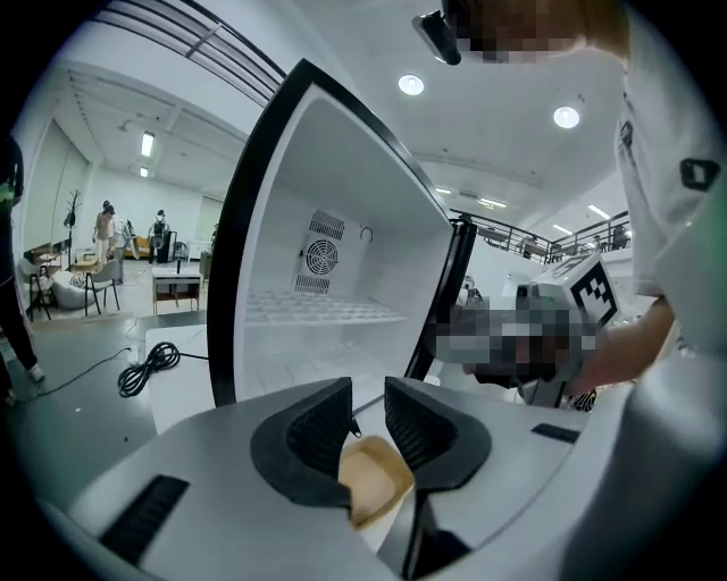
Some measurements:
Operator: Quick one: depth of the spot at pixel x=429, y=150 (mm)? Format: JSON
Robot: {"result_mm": 3754}
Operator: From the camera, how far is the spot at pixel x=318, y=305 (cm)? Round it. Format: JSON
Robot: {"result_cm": 30}
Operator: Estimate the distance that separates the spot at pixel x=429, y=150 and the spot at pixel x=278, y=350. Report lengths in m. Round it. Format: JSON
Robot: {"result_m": 5.67}
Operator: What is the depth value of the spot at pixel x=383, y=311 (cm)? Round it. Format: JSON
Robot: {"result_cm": 40}
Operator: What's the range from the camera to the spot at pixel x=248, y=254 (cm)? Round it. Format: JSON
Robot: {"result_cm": 11}
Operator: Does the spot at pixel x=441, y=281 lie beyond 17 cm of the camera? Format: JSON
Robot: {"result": true}
